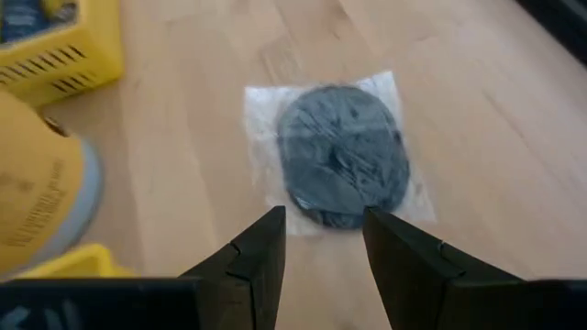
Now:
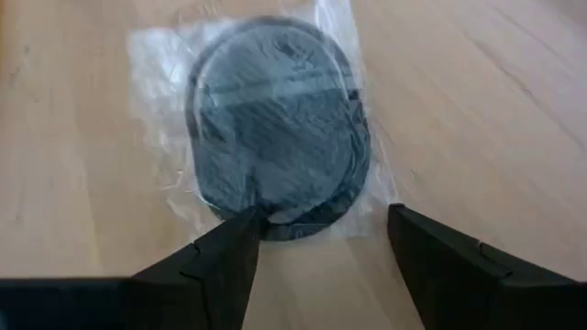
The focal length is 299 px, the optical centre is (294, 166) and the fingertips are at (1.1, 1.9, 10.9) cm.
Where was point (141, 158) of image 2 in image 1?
[244, 161]
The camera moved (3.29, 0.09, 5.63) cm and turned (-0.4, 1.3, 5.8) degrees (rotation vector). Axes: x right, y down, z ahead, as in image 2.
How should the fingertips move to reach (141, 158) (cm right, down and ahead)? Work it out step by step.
Same point in image 1: (244, 161)
Lens distortion: small
With the camera's turn undone = (244, 161) rotated by (0.4, -1.3, -5.8) degrees = (237, 164)
Disparity in x = 237 − 141 = 96 px
Pixels from centre = 237 − 294 = -57 px
Depth = (focal length × move right − pixels from centre × move ahead) ÷ disparity = (299 × 3.29 − (-57) × 5.63) ÷ 96 = (983.71 − (-320.91)) ÷ 96 = 1304.62 ÷ 96 = 13.6 cm
Right of the camera = (x − centre x) × depth ÷ focal length = (141 − 294) × 13.6 ÷ 299 = -7.0 cm
Down from the camera = (y − centre y) × depth ÷ focal length = (158 − 166) × 13.6 ÷ 299 = -0.4 cm
From the fingertips = (right, down, depth) − fingertips = (-7.0, -0.4, 13.6) − (1.1, 1.9, 10.9) = (-8.1, -2.3, 2.7) cm
Between the fingers? no
